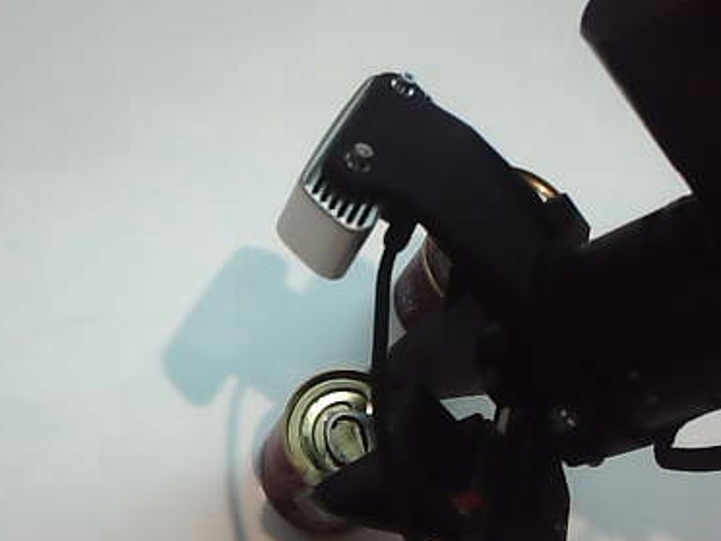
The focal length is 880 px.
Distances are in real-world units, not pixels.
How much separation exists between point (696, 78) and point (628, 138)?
36.9 cm

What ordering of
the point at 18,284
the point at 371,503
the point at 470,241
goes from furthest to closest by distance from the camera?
the point at 18,284
the point at 371,503
the point at 470,241

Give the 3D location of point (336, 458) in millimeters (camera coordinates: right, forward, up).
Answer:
(-9, 308, -67)

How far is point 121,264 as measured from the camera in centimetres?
36.3

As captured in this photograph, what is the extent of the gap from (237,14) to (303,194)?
0.269m

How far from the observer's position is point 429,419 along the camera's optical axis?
0.236 m

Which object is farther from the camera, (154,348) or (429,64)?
(429,64)

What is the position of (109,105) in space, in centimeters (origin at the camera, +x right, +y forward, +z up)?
(-11.6, 40.7, 7.6)

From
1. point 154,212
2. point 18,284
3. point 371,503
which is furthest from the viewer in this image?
point 154,212

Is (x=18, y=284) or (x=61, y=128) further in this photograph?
(x=61, y=128)

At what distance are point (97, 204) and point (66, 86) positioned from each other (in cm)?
6.7

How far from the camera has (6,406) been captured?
31.4 cm

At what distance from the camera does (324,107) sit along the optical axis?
1.499ft

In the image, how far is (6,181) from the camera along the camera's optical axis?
366 millimetres

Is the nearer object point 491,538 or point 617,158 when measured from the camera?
point 491,538

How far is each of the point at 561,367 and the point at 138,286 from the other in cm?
19.1

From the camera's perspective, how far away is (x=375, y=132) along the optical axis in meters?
0.234

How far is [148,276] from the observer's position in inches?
14.38

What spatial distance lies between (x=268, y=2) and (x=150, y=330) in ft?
0.718

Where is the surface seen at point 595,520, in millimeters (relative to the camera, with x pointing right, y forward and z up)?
(101, 378, -108)

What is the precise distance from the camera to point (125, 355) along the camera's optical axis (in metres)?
0.341

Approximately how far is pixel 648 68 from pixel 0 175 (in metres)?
0.277

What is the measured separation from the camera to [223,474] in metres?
0.329
